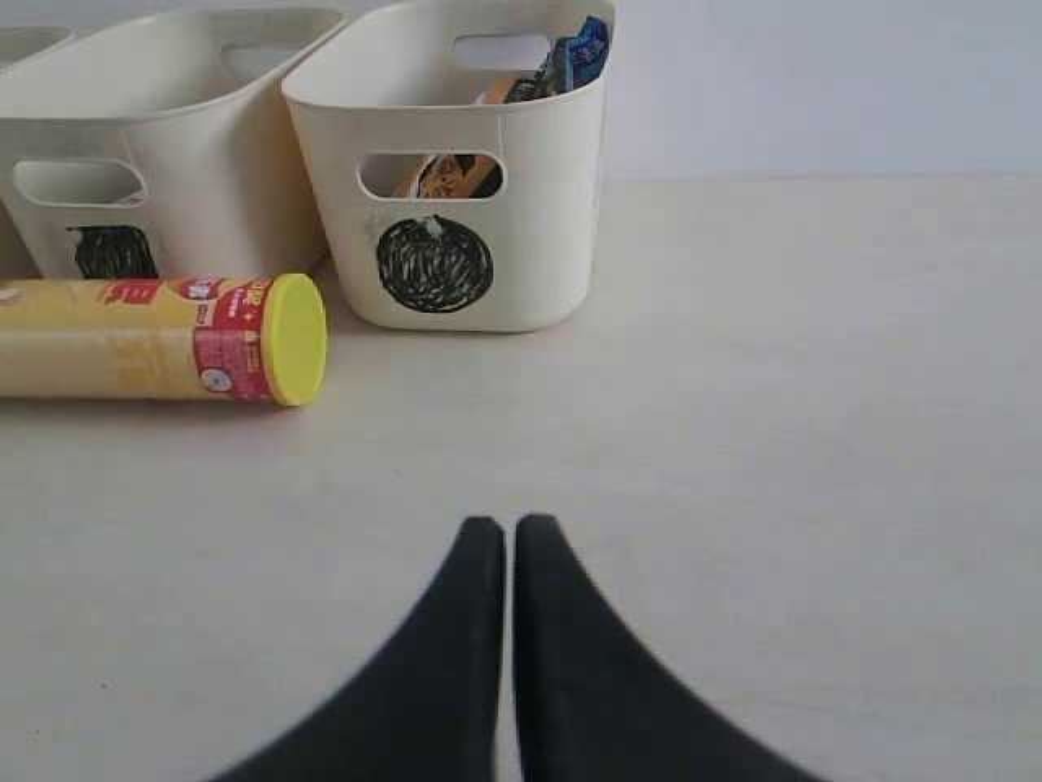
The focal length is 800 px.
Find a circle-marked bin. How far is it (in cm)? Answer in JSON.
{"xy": [388, 88], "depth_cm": 59.8}
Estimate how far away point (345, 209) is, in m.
0.446
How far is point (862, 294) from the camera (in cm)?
49.9
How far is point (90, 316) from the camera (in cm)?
42.7
